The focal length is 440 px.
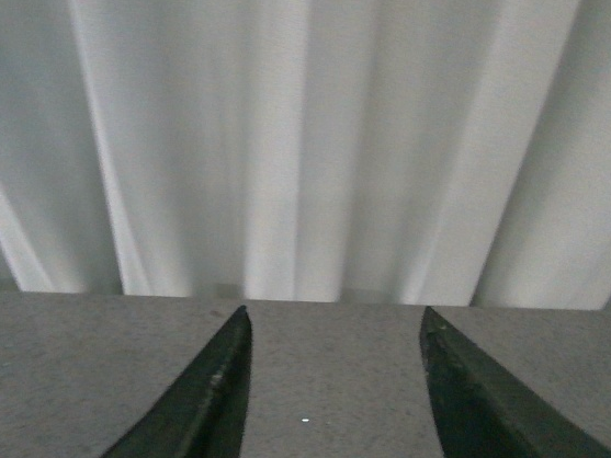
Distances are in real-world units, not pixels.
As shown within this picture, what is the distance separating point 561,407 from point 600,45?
342 millimetres

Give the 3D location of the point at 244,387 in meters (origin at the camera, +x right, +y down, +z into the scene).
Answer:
(-0.013, 0.033, 0.090)

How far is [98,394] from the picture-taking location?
42.4 cm

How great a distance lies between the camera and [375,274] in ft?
1.840

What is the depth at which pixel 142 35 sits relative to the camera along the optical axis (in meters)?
0.363

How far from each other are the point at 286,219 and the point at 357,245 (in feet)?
0.337

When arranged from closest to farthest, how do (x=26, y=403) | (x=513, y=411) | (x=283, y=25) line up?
(x=513, y=411)
(x=283, y=25)
(x=26, y=403)

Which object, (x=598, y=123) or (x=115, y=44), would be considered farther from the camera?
(x=598, y=123)

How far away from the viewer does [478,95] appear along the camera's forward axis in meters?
0.384

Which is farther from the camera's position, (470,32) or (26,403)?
(26,403)

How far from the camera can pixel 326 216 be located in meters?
0.475

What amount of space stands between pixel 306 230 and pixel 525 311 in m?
0.307

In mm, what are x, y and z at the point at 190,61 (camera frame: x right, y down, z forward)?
(-107, -155, 400)

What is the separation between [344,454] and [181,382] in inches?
14.38

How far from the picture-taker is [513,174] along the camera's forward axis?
435 millimetres

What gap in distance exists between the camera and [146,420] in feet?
0.213

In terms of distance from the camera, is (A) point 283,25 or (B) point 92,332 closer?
(A) point 283,25

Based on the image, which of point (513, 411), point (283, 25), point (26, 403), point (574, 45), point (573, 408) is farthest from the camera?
point (573, 408)

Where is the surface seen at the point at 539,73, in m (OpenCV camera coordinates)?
(0.195, -0.130, 0.371)

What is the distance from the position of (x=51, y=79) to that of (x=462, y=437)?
0.465 m

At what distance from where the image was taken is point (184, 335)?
49.8 centimetres

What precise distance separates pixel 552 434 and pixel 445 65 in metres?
0.383

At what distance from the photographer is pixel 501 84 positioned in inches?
14.72
